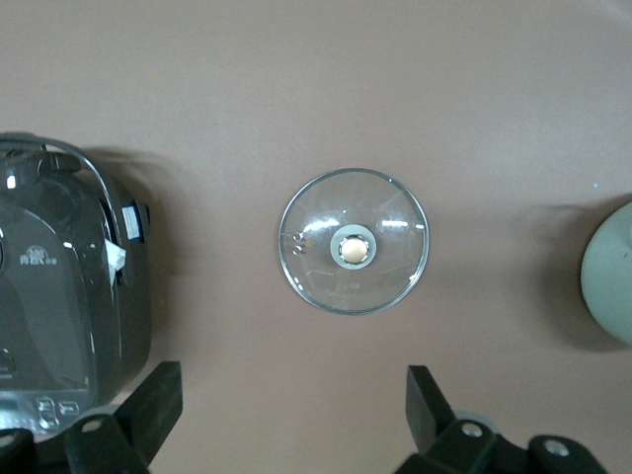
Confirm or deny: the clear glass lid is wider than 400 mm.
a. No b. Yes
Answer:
a. No
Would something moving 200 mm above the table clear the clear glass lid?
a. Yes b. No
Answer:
a. Yes
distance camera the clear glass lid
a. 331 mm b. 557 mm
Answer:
b. 557 mm
